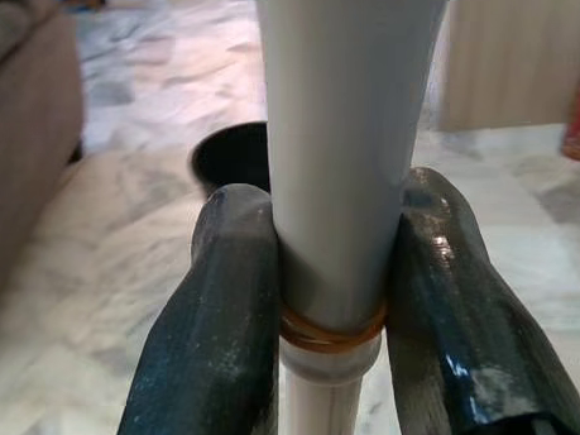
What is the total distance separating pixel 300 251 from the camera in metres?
0.079

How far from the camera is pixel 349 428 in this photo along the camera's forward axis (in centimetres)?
14.3

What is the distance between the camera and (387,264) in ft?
0.276

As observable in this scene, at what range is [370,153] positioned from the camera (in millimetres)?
68

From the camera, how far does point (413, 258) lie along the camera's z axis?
78 mm

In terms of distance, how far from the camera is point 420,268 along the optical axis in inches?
2.94

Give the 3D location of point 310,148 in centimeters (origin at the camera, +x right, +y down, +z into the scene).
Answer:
(0.3, -0.9, 6.9)

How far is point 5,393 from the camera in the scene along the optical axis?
3.394 feet

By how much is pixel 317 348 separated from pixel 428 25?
0.054m

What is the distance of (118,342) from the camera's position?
111.2cm

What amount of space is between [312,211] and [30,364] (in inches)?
46.47

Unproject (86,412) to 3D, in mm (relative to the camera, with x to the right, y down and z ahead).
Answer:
(-377, 361, 986)

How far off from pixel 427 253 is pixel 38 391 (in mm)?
1130

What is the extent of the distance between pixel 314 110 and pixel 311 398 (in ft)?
0.224

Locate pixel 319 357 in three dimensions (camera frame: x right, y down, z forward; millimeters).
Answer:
(5, 24, 92)

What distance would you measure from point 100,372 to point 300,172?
109.8 cm

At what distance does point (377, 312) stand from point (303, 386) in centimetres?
2.6

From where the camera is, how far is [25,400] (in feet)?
3.341
